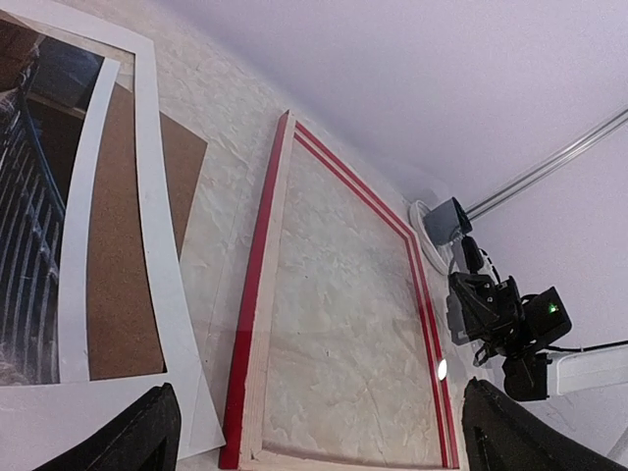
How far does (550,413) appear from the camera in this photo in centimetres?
56.4

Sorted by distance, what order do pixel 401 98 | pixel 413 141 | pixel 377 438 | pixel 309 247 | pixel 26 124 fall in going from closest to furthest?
pixel 26 124
pixel 377 438
pixel 309 247
pixel 401 98
pixel 413 141

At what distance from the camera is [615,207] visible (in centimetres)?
61.6

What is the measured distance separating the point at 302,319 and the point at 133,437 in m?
0.236

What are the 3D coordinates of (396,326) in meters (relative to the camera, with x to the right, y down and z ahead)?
(0.106, 0.116, 0.430)

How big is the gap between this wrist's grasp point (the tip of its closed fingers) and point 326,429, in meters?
0.187

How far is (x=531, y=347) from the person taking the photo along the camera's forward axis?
0.384 m

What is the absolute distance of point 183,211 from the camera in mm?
250

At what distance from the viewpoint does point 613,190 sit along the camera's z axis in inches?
24.82

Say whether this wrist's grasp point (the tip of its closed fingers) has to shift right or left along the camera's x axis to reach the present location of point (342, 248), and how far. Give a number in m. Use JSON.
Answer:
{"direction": "right", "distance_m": 0.033}

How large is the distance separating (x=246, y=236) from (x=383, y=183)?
1.499 feet

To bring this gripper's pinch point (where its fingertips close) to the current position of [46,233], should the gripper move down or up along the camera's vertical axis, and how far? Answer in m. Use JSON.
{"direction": "up", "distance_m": 0.052}

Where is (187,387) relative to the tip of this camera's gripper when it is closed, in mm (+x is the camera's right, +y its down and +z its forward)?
(-75, 37, 86)

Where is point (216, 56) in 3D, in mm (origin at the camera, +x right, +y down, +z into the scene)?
(-137, -250, 425)

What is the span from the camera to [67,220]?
0.556 feet

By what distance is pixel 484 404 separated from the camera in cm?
8.0

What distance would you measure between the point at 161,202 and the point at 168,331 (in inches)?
3.75

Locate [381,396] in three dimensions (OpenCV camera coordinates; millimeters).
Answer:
(68, 165, 327)

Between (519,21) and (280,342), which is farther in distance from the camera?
(519,21)

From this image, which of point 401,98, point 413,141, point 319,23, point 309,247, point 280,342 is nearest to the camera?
point 280,342

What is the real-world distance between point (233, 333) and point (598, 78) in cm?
90.4

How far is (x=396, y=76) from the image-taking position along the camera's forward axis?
0.551 m

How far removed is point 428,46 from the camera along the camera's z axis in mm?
508

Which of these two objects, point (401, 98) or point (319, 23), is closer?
point (319, 23)

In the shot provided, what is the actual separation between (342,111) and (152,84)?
38.4 cm

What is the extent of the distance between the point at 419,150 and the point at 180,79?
20.71 inches
